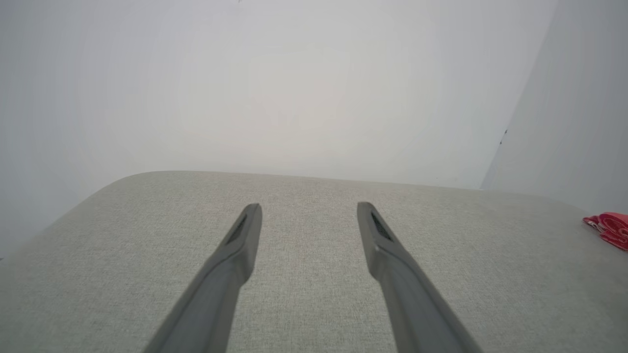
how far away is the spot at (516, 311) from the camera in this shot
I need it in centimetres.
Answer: 25.1cm
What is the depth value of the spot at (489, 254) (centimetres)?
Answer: 32.8cm
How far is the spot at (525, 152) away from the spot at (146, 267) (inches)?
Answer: 40.0in
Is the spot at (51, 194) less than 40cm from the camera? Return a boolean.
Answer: false
